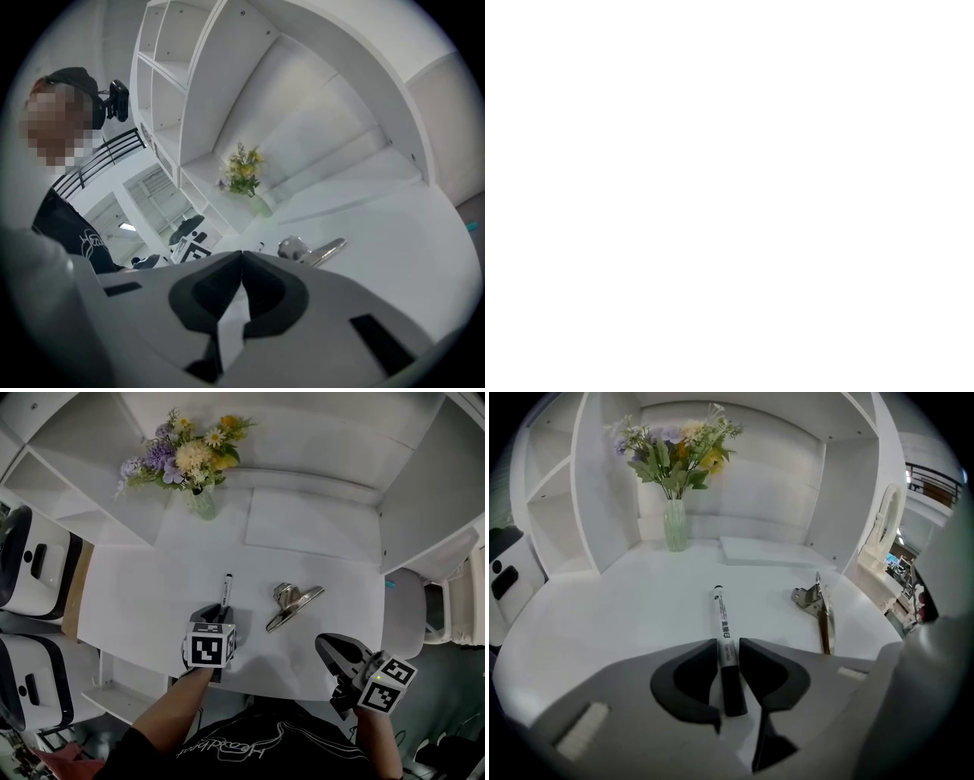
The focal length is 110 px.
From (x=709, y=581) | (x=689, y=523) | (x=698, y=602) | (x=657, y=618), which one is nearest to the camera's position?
(x=657, y=618)

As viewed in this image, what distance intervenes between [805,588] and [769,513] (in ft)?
1.084

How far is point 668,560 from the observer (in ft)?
0.794

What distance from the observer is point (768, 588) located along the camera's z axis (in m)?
0.197

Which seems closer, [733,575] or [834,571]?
[733,575]

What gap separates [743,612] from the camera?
15.0 centimetres

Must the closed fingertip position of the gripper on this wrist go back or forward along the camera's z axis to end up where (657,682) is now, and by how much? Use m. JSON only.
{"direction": "back", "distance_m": 0.071}

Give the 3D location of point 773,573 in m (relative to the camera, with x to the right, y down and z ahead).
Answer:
(0.097, -0.024, 0.240)

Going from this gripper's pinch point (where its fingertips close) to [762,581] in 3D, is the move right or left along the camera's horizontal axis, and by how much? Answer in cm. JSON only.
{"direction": "right", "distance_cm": 5.4}

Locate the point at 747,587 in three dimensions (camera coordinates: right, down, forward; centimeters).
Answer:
(3.2, 0.5, 19.4)

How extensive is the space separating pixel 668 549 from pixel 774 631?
30.7cm

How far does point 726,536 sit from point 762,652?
389 mm

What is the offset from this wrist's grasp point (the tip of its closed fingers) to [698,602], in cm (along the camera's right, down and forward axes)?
(-5.1, -2.8, 4.6)

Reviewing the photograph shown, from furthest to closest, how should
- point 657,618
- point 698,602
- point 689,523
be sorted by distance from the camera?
point 689,523 → point 698,602 → point 657,618

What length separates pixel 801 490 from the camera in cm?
33.5

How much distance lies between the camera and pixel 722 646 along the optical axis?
4.05 inches

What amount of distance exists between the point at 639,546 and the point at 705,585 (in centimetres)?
30.1

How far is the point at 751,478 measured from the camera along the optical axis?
303 mm

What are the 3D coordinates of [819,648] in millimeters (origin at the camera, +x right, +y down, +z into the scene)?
(114, 81, 111)

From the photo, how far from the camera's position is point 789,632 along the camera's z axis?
0.130 metres

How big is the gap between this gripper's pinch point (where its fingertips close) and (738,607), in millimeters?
51

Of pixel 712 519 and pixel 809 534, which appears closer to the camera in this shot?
pixel 712 519

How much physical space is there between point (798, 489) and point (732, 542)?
354mm

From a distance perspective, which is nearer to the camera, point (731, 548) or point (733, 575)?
point (733, 575)

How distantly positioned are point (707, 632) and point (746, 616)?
0.178 ft

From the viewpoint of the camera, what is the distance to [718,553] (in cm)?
29.7

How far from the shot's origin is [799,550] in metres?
0.392
